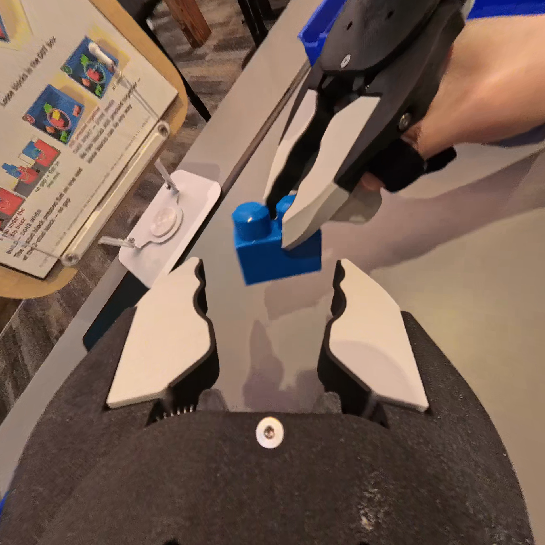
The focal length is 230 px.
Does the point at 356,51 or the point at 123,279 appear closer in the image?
the point at 356,51

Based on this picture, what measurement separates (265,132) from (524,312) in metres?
0.433

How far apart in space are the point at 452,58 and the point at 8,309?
11.342 feet

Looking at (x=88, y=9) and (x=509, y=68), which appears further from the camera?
(x=88, y=9)

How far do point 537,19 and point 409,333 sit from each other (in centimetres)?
15.5

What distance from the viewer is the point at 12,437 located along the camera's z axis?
426mm

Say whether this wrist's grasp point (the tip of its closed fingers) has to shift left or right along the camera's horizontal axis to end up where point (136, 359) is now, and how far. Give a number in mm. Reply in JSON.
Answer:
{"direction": "left", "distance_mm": 40}

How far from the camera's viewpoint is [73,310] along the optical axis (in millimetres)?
1767

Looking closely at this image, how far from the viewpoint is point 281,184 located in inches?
6.59

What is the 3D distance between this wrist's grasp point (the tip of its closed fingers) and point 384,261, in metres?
0.177

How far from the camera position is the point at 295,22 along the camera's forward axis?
49.1 centimetres

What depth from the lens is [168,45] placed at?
8.816ft

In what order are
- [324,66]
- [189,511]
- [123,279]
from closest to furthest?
[189,511] < [324,66] < [123,279]

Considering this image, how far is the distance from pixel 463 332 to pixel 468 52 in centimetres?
21.2

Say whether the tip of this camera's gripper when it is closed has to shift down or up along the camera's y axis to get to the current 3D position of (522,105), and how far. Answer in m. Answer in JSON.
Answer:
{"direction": "up", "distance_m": 0.072}

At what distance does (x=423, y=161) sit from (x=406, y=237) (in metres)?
0.157

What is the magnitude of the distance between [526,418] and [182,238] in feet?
1.520

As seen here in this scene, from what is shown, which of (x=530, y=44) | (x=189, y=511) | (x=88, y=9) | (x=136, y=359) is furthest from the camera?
(x=88, y=9)

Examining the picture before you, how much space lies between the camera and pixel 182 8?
6.735ft

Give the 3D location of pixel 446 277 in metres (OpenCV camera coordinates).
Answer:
(0.179, 0.005, 0.235)

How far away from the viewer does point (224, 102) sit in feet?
1.649

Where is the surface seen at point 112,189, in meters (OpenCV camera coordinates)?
(-0.200, -0.103, 0.285)

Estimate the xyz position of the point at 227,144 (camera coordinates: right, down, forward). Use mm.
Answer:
(-89, -252, 451)

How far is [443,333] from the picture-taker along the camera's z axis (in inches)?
8.72

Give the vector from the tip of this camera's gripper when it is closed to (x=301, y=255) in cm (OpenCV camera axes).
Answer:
(2.3, -0.6, 3.1)

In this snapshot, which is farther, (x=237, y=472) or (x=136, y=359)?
(x=136, y=359)

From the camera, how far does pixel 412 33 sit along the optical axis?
92 mm
